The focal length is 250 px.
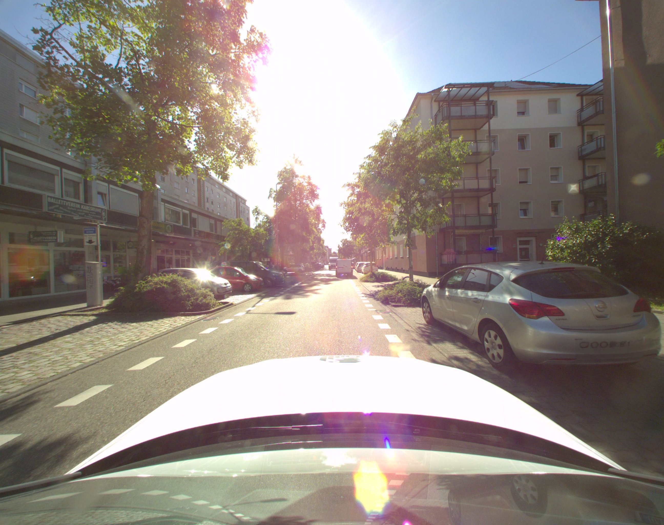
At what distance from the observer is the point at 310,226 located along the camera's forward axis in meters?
46.5

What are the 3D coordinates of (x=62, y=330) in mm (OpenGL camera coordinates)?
(-6950, -1737, -6305)

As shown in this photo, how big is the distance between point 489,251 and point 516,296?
59.1ft

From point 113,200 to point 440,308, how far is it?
64.3 ft

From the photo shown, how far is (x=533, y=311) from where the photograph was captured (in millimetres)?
3064

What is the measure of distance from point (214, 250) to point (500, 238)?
26.2 meters

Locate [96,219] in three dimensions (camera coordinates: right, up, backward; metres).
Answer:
(-11.78, 1.99, -12.17)

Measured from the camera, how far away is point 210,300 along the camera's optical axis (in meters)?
9.51

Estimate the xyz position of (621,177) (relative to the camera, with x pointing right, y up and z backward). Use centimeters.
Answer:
(1079, 313, -942)

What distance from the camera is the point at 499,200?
20639 millimetres

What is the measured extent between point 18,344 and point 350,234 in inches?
632

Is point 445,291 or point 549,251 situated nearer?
point 445,291

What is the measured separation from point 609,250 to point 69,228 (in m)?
22.2

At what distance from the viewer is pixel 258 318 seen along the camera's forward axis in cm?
721

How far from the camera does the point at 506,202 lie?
67.7 feet

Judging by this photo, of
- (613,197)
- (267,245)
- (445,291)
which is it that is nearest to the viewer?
(445,291)

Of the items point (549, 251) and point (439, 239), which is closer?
point (549, 251)

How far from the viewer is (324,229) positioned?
71862mm

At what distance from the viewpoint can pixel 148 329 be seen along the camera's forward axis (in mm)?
6418

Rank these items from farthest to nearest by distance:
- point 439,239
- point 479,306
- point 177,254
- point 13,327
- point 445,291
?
point 177,254, point 439,239, point 13,327, point 445,291, point 479,306

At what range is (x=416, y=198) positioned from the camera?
28.9ft

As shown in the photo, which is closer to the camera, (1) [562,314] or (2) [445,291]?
(1) [562,314]

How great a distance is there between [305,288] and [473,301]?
1262cm
